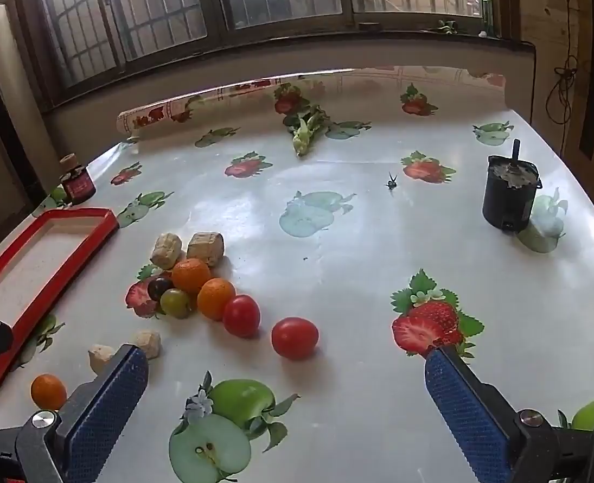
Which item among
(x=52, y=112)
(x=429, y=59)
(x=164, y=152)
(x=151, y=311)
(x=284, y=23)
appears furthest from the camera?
(x=52, y=112)

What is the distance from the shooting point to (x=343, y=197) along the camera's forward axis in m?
0.312

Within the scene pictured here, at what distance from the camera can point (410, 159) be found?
32.9cm

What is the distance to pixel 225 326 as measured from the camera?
0.220 meters

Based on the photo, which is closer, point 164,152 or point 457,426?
point 457,426

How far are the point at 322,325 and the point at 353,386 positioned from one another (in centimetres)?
4.9

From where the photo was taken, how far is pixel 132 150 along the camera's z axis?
0.740 metres

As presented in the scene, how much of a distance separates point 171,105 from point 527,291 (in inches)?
28.16

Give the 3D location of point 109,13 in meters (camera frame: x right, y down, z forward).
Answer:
(-1.056, -1.322, 1.358)

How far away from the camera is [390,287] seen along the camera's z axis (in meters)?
0.218

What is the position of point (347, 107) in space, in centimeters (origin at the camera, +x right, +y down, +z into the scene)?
(8.2, -21.4, 50.1)

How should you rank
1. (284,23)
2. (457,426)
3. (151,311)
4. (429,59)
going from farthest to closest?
(284,23)
(429,59)
(151,311)
(457,426)

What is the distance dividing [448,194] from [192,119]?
0.597 m

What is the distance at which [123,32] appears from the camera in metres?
1.490

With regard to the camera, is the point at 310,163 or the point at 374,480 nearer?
the point at 374,480

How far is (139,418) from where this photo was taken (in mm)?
191

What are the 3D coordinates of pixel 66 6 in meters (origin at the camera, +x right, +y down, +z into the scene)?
(-1.537, -1.624, 1.433)

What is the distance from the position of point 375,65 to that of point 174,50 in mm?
1060

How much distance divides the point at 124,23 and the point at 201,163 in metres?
1.753

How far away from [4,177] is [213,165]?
226.4cm

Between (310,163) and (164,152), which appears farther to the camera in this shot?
(164,152)

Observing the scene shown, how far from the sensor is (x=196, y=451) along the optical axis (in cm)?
16.5

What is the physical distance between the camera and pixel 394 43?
1105 millimetres
